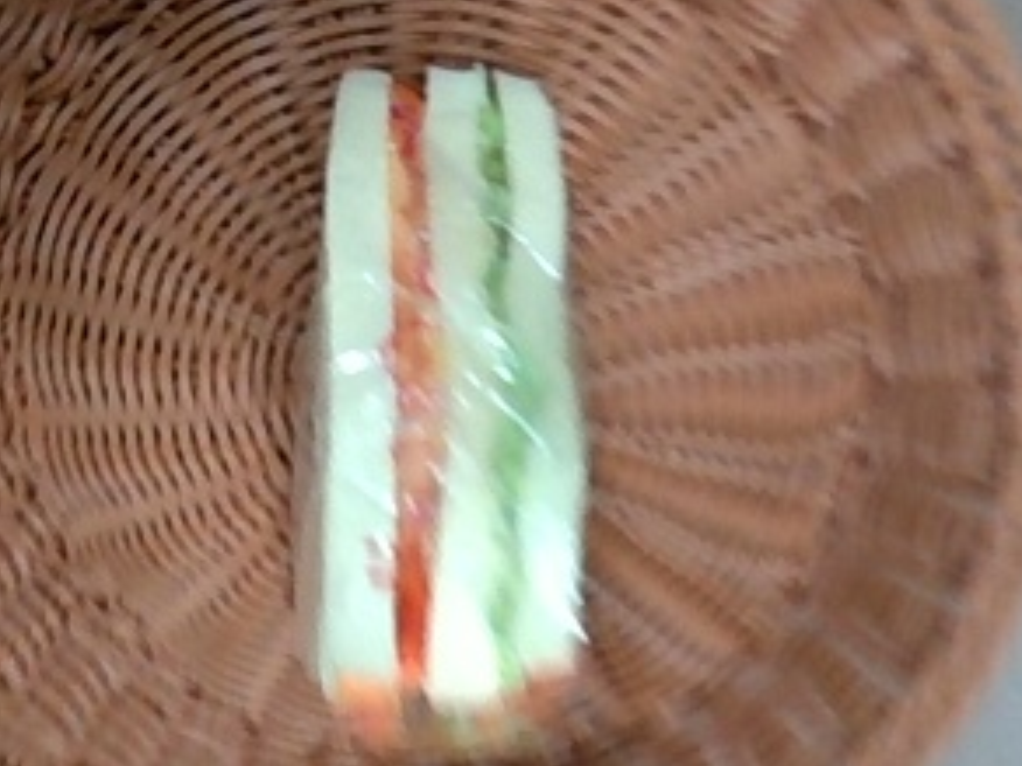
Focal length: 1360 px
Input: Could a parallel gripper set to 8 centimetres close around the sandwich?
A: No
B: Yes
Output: B
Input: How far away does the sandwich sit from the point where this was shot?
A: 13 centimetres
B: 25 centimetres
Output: B
